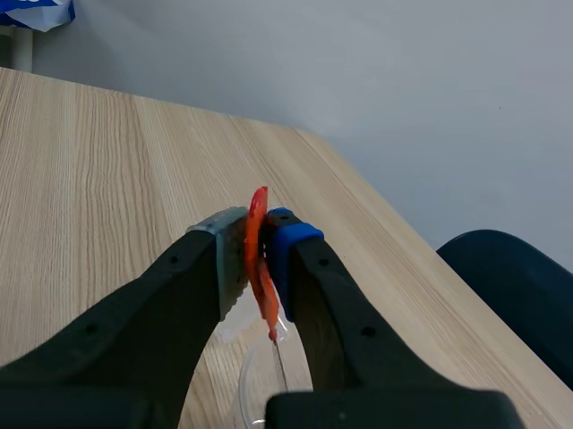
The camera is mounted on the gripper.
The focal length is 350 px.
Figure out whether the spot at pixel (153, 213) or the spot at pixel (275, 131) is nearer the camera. spot at pixel (153, 213)
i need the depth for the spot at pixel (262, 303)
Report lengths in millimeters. 119
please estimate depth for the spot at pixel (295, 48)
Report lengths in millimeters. 690
